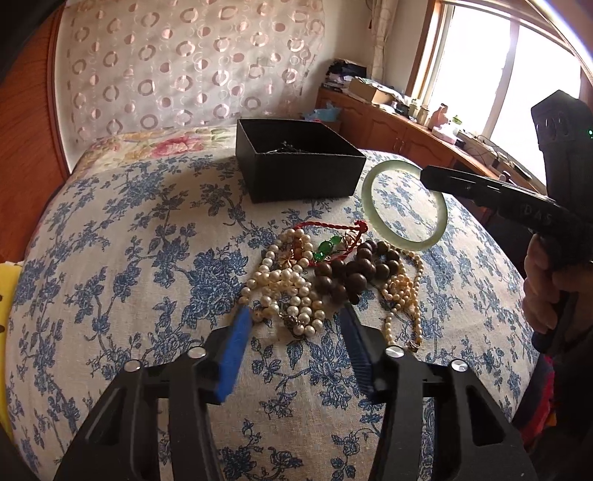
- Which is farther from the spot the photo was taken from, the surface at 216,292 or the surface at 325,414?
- The surface at 216,292 is more distant.
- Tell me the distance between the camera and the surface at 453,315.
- Around 17.6cm.
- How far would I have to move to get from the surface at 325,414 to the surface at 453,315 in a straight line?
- Straight line: 15.4cm.
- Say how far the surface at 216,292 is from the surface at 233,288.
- About 1.3cm apart.
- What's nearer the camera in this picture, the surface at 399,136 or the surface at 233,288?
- The surface at 233,288 is nearer.
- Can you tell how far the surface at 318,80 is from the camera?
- It's 176.9cm away.
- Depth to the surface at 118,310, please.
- 12.7cm from the camera.
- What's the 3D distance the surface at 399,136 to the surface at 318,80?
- Somewhere around 112.8cm.
